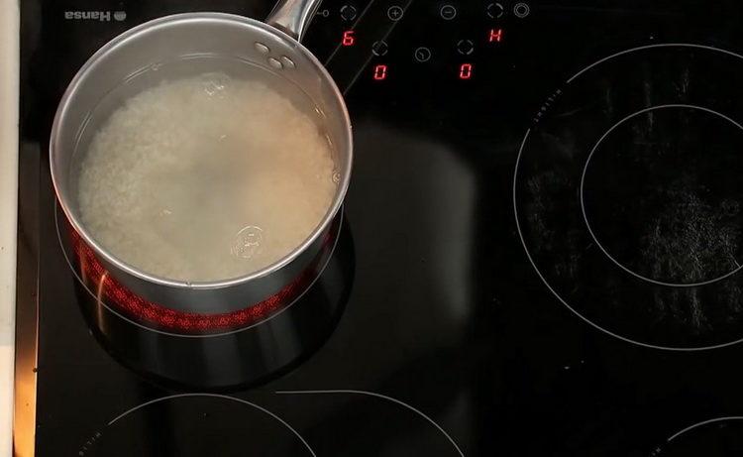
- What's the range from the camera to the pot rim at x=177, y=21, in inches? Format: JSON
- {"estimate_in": 31.0}
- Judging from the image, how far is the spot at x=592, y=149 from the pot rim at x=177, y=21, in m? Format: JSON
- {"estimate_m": 0.263}
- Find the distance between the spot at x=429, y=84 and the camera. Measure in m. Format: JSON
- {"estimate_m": 0.851}
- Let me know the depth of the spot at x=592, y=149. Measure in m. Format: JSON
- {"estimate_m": 0.845}
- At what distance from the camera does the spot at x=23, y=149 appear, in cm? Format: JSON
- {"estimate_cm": 83.2}
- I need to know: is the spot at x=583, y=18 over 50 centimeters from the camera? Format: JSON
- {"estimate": true}
